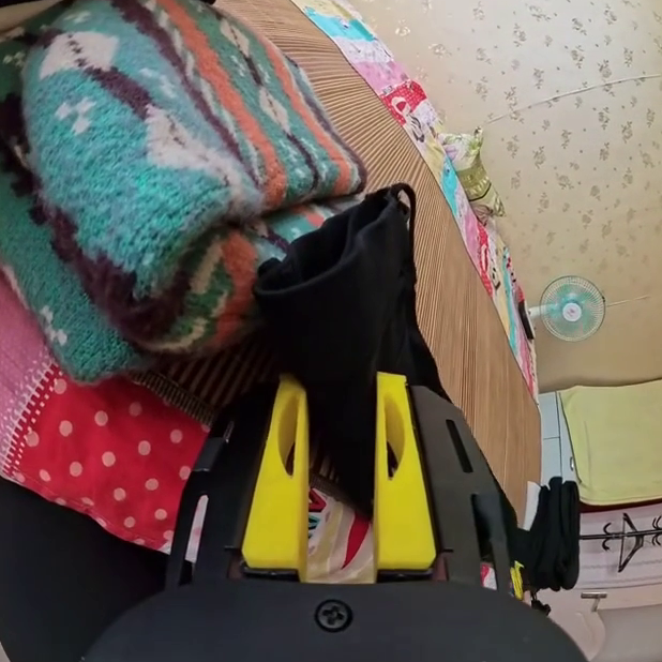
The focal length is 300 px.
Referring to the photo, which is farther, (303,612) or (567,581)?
(567,581)

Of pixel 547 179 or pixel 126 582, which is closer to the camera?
pixel 126 582

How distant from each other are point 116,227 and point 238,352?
182 mm

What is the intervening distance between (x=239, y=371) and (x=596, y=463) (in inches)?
122.24

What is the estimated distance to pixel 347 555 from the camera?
0.280 metres

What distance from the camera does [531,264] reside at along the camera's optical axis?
191.5 centimetres

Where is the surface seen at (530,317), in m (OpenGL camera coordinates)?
(1.438, 0.143, -1.911)

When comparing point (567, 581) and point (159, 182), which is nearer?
point (159, 182)

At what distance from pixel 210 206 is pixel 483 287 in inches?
49.25

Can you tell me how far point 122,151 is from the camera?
0.076m

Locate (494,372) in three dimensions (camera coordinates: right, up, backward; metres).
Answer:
(0.568, -0.129, -0.950)

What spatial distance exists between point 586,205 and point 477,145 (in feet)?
2.920

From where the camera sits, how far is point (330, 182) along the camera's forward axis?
271mm

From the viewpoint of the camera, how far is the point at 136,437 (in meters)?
0.172

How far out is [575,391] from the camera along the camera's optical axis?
2404 mm

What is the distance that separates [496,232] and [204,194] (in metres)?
2.155

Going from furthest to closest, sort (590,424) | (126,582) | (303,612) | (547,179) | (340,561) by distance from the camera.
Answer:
(590,424) → (547,179) → (340,561) → (126,582) → (303,612)

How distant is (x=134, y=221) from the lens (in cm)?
7.3

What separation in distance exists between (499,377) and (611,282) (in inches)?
69.30

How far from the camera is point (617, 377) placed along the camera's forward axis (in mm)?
2154

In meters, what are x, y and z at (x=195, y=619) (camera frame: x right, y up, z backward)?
(-0.027, -0.052, -0.036)

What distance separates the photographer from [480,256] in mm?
1315

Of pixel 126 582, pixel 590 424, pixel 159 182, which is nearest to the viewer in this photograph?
pixel 159 182
